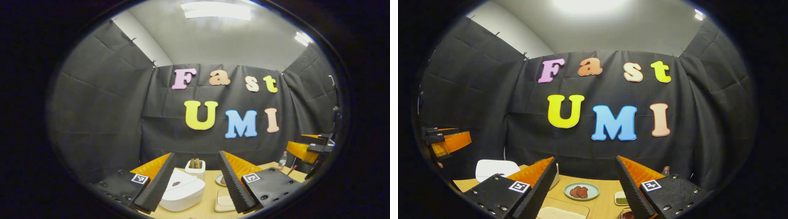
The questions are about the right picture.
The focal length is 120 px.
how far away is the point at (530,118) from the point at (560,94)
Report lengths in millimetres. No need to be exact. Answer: 392
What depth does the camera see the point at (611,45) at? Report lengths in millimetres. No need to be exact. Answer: 2174
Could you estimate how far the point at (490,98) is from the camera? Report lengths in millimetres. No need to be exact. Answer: 785
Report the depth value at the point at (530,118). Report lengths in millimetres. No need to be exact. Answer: 951
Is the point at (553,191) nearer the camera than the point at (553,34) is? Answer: Yes.
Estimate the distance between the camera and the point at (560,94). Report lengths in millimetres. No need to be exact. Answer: 993
